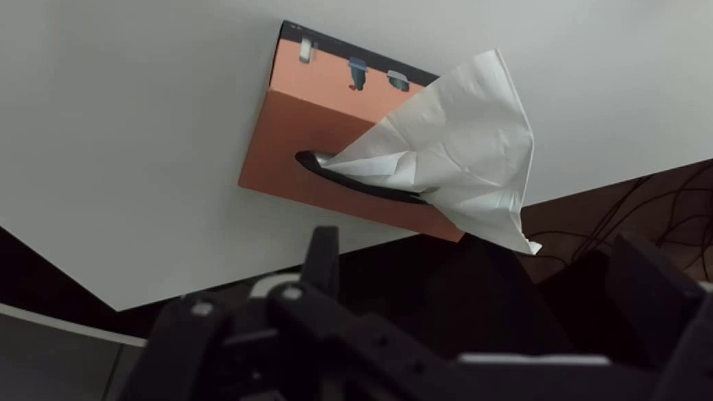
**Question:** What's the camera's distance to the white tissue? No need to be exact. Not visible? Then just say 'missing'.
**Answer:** 391 mm

